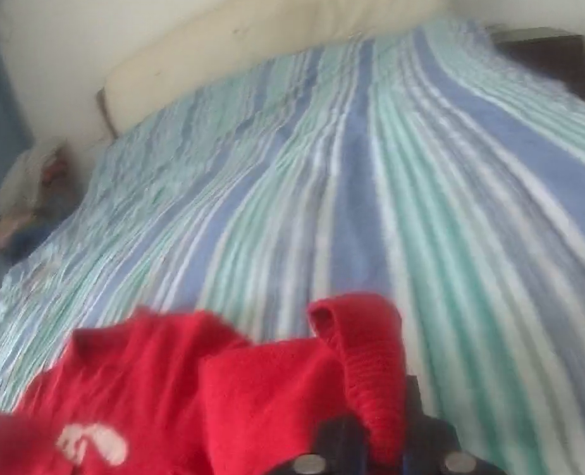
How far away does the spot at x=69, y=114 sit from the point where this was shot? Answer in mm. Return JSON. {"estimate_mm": 1929}
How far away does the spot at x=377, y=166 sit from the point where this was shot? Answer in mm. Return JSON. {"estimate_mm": 465}
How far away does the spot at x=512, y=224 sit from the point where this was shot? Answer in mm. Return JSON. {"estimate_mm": 262}
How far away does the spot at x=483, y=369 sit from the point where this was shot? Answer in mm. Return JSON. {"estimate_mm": 185}
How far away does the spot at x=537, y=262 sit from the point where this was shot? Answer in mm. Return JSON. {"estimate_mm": 221}
